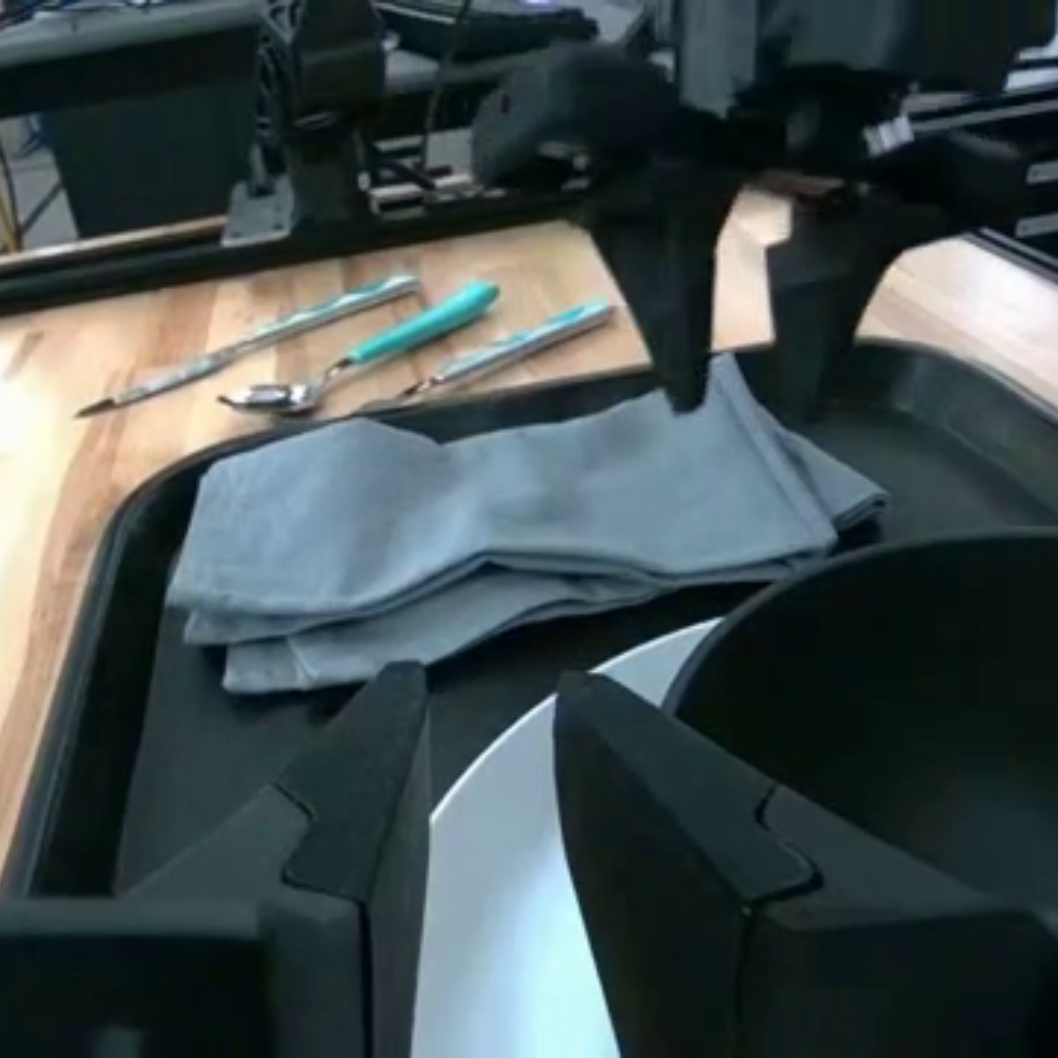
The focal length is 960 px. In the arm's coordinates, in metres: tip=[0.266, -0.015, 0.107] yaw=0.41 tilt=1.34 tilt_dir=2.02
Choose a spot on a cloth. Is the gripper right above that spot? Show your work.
Cloth: pixel (483, 530)
Where the gripper would land: below the picture
Gap right in the picture ≈ 0.001 m
Gap up in the picture ≈ 0.197 m
Picture right, in the arm's axes = (cos(yaw), sin(yaw)) = (cos(0.41), sin(0.41)) = (0.917, 0.399)
Picture up, in the arm's axes = (-sin(yaw), cos(yaw)) = (-0.399, 0.917)
Move = gap right · picture right + gap up · picture up = 0.001 · (0.917, 0.399) + 0.197 · (-0.399, 0.917) = (-0.078, 0.181) m
Goal = tip + move = (0.266, -0.015) + (-0.078, 0.181) = (0.188, 0.166) m
Distance to move = √((-0.078)² + 0.181²) = 0.197 m
Lined up (within 0.02 m)? 0.197 ≥ 0.02, so no
